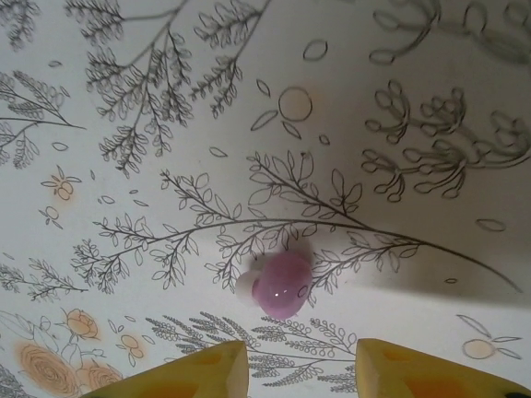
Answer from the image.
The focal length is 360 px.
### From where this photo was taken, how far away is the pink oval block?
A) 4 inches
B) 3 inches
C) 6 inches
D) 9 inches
A) 4 inches

